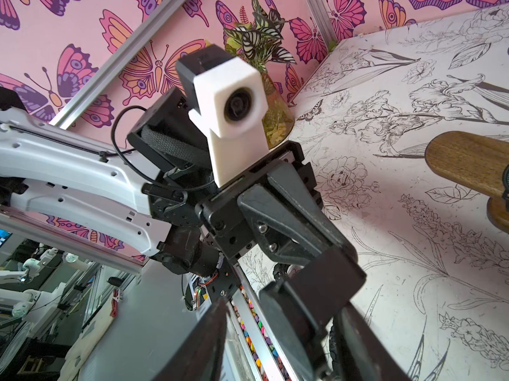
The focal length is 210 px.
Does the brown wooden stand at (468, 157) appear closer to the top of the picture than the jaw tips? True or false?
True

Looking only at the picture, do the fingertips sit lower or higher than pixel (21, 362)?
Higher

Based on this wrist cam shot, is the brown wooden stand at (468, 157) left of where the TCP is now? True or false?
False

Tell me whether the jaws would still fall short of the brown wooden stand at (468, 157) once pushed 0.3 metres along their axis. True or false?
False

